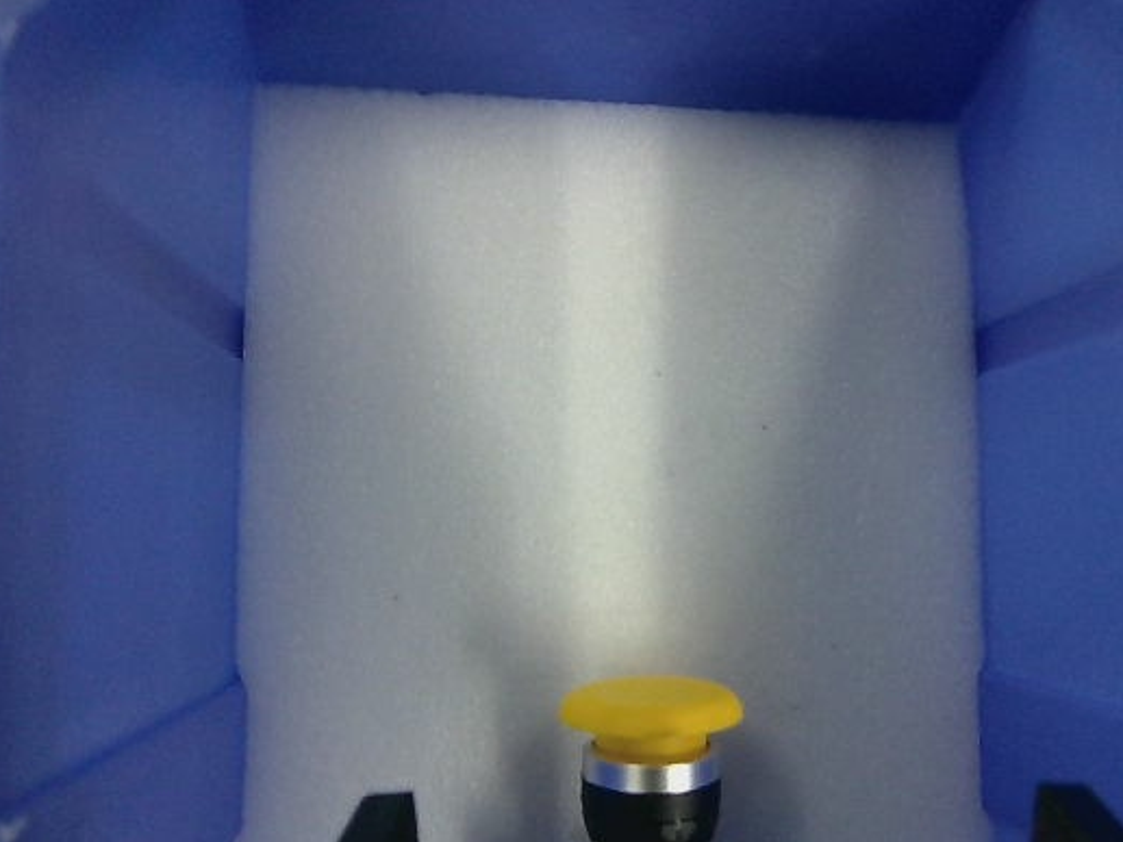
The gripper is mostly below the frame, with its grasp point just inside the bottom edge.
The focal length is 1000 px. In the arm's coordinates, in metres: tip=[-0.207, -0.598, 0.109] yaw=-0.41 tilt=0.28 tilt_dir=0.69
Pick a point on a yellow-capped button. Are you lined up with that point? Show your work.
Yellow-capped button: at (637, 719)
Spot straight below the gripper: (679, 774)
Gap right in the picture ≈ -0.008 m
Gap up in the picture ≈ 0.011 m
Picture right, in the arm's axes = (cos(yaw), sin(yaw)) = (cos(-0.41), sin(-0.41)) = (0.917, -0.399)
Picture up, in the arm's axes = (-sin(yaw), cos(yaw)) = (0.399, 0.917)
Move = gap right * picture right + gap up * picture up = -0.008 * (0.917, -0.399) + 0.011 * (0.399, 0.917) = (-0.003, 0.013) m
Goal = tip + move = (-0.207, -0.598) + (-0.003, 0.013) = (-0.210, -0.585) m
Length of the move = sqrt((-0.003)^2 + 0.013^2) = 0.013 m
Lined up (within 0.02 m)? 0.013 < 0.02, so yes
